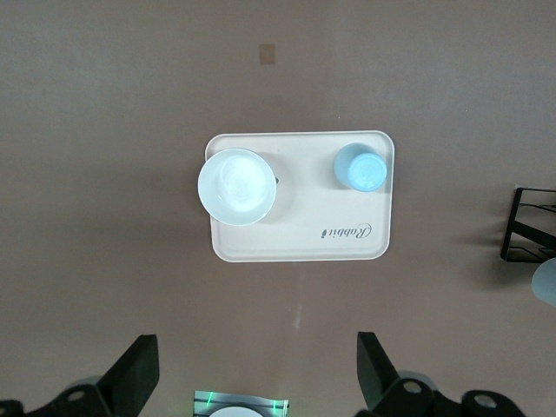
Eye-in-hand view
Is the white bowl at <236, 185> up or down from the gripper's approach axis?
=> up
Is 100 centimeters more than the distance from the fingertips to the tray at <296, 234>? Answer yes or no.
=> Yes.
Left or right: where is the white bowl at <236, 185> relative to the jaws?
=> left
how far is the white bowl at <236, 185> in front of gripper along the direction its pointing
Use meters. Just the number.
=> 0.395
